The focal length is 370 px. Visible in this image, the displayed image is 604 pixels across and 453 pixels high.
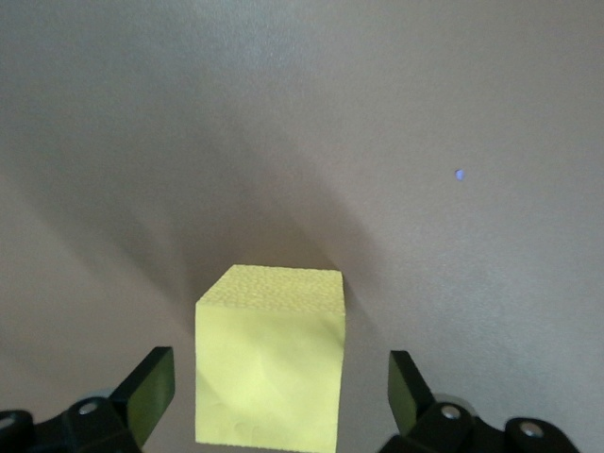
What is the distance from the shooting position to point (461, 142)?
18.1 cm

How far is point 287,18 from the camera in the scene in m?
0.176

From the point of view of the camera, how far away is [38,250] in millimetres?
208

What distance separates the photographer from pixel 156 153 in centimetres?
19.3

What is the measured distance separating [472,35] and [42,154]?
23.0cm

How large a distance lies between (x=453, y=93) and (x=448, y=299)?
0.105 m

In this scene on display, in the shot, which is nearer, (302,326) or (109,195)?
(302,326)

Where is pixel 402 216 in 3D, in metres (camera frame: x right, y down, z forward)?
(0.051, -0.007, 0.190)

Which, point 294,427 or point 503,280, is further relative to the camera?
point 503,280

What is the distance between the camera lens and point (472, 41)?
0.565 feet

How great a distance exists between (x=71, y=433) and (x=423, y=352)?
0.547 ft

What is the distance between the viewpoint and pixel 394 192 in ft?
0.615

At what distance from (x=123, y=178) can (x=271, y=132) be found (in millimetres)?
85

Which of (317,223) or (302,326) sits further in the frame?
(317,223)

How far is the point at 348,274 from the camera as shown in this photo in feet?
0.647

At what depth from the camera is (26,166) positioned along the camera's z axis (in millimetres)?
200

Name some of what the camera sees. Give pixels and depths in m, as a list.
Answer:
- yellow block [271, 363]: 0.144 m

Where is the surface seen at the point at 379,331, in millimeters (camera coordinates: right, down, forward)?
(41, 56, 202)
